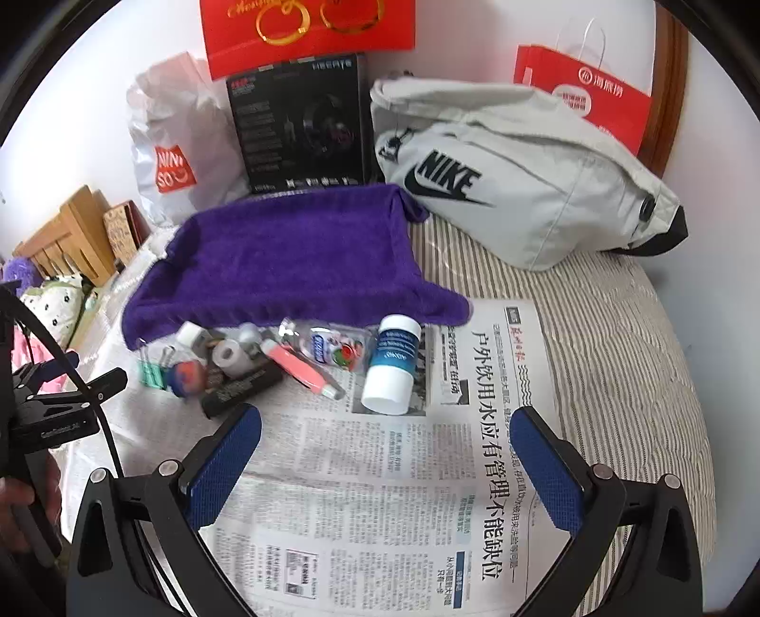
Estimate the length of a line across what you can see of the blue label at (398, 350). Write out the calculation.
Actual size ≈ 3.2 cm
Edges: (376, 346), (416, 354)
Size in pixels = sqrt((416 - 376)^2 + (354 - 346)^2) = 41 px
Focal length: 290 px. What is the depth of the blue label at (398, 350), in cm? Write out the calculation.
Distance from the camera = focal length * actual size / size in pixels = 290 * 3.2 / 41 = 22.6 cm
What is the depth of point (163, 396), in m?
0.228
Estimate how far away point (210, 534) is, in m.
0.150
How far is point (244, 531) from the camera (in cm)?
15.6
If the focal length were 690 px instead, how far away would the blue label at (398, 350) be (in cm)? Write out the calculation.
Distance from the camera = focal length * actual size / size in pixels = 690 * 3.2 / 41 = 53.9 cm
